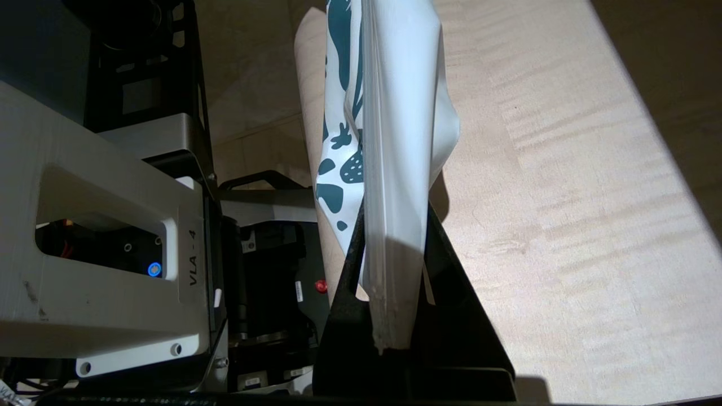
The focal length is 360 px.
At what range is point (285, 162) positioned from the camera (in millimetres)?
1164

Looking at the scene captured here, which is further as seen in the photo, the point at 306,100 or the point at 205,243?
the point at 205,243

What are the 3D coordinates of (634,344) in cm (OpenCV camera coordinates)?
(13.4, 6.9, 17.9)

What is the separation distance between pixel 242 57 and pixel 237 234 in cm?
105.1

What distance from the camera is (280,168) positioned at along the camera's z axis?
3.812 ft

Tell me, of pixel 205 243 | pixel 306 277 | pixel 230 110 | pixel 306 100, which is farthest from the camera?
pixel 230 110

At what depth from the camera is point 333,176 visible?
14.0cm

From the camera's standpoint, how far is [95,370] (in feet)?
1.223

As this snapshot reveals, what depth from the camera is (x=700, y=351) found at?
17.3cm

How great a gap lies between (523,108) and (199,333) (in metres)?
0.362

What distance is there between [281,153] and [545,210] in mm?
1052

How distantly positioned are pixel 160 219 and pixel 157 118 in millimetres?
167

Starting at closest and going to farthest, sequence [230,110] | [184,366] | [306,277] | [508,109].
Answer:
[508,109]
[184,366]
[306,277]
[230,110]

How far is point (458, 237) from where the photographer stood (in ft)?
0.700

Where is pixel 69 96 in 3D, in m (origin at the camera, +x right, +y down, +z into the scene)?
(-0.391, -0.146, 0.479)

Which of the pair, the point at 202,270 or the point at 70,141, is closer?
the point at 70,141

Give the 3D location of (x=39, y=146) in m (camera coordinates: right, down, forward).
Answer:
(-0.211, -0.038, 0.234)

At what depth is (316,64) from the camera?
27.7 cm

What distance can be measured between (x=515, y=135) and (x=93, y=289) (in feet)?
1.003

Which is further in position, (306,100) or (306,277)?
(306,277)

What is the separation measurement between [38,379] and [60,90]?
1.153 ft

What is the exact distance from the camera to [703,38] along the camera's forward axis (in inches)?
8.83

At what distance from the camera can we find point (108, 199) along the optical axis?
0.300m
